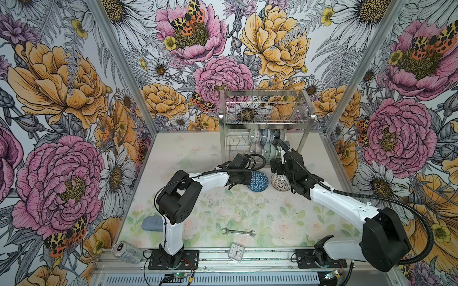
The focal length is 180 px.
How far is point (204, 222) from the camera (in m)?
0.849
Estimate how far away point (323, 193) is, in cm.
55.9
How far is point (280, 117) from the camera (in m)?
1.185
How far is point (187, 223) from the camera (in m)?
0.848
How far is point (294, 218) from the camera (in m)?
0.871
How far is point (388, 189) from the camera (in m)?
0.801
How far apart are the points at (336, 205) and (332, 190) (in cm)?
4.4
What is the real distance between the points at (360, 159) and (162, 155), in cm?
112.2
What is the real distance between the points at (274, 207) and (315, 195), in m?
0.359
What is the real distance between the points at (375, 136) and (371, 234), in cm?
62.6
